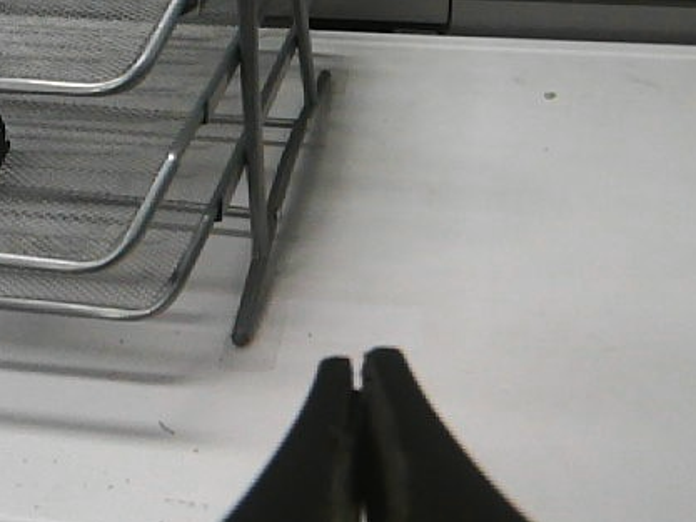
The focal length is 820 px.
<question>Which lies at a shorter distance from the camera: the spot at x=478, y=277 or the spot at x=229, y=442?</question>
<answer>the spot at x=229, y=442</answer>
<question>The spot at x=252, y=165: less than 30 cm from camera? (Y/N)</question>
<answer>N</answer>
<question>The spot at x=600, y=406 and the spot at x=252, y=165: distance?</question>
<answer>21.9 cm</answer>
